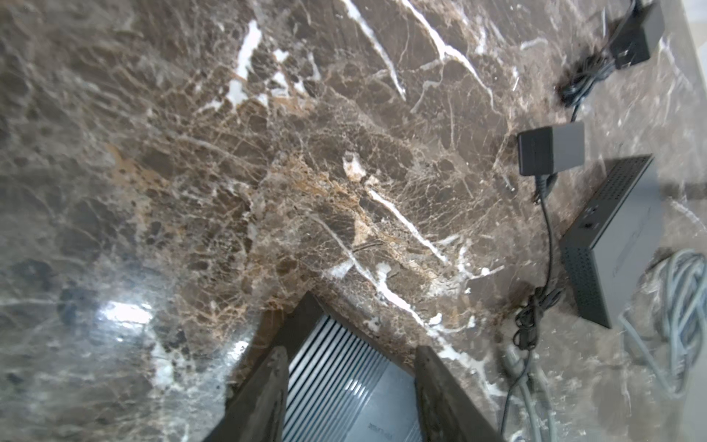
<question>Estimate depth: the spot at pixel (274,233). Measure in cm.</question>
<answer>about 12.8 centimetres</answer>
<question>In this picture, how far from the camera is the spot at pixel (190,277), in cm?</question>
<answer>about 11.3 centimetres</answer>
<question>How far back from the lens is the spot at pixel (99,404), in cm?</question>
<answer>about 10.2 centimetres</answer>
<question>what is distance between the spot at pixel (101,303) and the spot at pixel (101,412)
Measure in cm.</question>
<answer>about 4.3 centimetres</answer>
